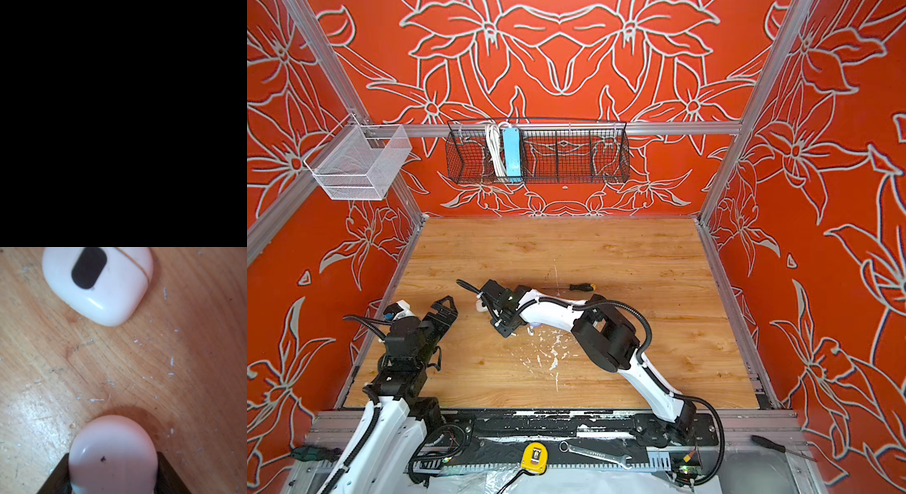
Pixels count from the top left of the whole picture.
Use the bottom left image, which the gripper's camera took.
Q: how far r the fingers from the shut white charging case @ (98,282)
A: 0.09 meters
